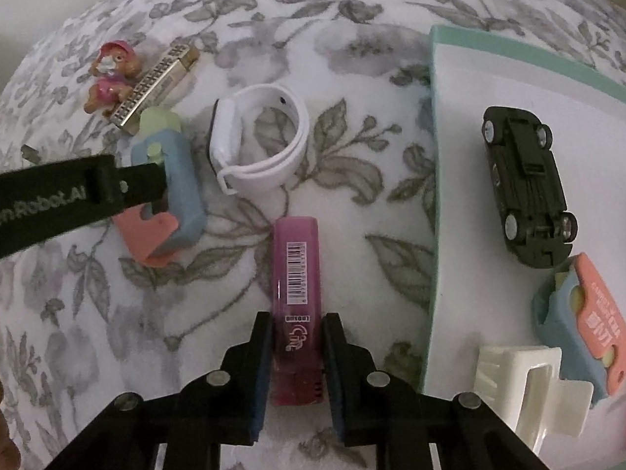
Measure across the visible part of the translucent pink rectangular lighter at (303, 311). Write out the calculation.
True size ≈ 2.0 cm
Opposite edges: (272, 311), (321, 311)
Size in the image = 321 - 272 = 49 px
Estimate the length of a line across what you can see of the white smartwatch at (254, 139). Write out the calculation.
True size ≈ 4.6 cm
Opposite edges: (209, 139), (307, 139)
Size in the image = 307 - 209 = 98 px
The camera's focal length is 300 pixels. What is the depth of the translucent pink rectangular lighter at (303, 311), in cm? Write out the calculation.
Distance = focal length · true size / size in the image = 300 · 2.0 / 49 = 12.2 cm
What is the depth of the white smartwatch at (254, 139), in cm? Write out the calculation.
Distance = focal length · true size / size in the image = 300 · 4.6 / 98 = 14.1 cm
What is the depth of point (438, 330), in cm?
11.3
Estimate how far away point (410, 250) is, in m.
0.127
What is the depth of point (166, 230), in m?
0.134
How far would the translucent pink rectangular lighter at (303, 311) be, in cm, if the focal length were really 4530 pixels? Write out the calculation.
Distance = focal length · true size / size in the image = 4530 · 2.0 / 49 = 184.9 cm
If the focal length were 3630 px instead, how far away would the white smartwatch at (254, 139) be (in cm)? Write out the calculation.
Distance = focal length · true size / size in the image = 3630 · 4.6 / 98 = 170.4 cm
